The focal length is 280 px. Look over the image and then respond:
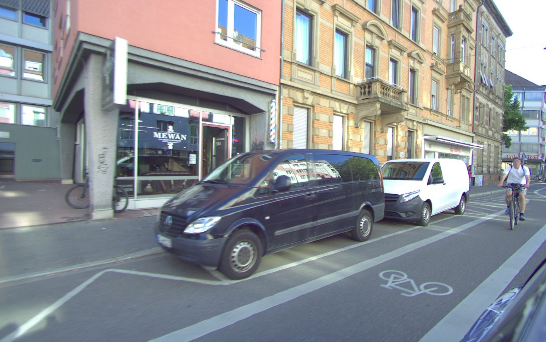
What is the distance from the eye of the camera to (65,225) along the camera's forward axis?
6.24 m

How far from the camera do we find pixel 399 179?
26.7 feet

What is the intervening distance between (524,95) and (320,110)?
60.4m

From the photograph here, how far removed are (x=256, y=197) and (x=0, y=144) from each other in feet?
66.7

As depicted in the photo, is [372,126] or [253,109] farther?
[372,126]

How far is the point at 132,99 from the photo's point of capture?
807 centimetres

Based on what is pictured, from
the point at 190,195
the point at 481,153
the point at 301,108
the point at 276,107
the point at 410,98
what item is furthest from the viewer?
the point at 481,153

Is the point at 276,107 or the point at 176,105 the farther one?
the point at 276,107

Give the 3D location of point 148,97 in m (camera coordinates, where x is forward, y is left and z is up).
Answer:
(8.35, 3.58, 2.00)

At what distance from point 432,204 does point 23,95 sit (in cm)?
2223

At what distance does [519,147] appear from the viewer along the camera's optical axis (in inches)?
2038

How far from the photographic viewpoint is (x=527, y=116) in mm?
51779

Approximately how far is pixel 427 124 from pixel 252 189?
18500 mm

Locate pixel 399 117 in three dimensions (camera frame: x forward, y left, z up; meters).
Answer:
(14.31, -6.62, 2.44)

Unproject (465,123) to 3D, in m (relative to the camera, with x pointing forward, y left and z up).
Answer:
(23.59, -16.40, 3.57)

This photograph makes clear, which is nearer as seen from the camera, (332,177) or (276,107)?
(332,177)

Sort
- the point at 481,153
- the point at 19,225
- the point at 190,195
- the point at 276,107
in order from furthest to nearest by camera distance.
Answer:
the point at 481,153 → the point at 276,107 → the point at 19,225 → the point at 190,195

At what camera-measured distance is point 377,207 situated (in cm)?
625

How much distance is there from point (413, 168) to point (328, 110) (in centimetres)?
459

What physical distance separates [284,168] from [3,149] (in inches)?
776

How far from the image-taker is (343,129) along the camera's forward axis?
13.3 m

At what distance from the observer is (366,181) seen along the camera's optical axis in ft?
19.5

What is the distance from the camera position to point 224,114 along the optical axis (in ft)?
33.9
